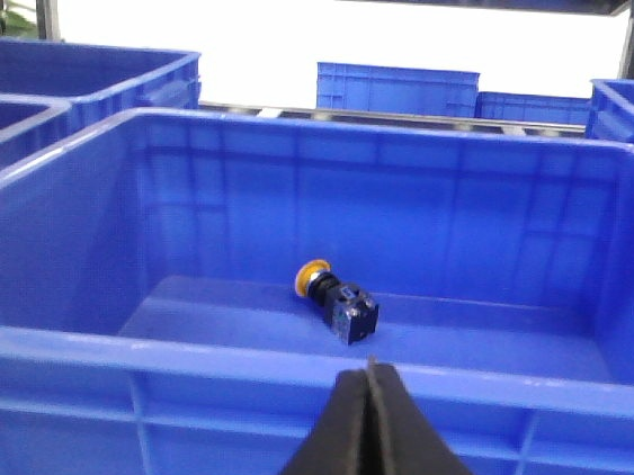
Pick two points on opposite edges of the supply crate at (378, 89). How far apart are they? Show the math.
Physical size ≈ 41.9 cm
Opposite edges: (317, 84), (476, 95)
Apparent size = √((476 - 317)² + (95 - 84)²) = 159 px
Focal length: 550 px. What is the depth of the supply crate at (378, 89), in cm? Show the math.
Depth = focal length · physical size / apparent size = 550 · 41.9 / 159 = 144.9 cm
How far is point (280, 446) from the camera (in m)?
0.204
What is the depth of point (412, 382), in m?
0.186
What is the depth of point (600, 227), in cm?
47.5
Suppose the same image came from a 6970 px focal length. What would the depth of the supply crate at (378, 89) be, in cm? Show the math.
Depth = focal length · physical size / apparent size = 6970 · 41.9 / 159 = 1836.7 cm
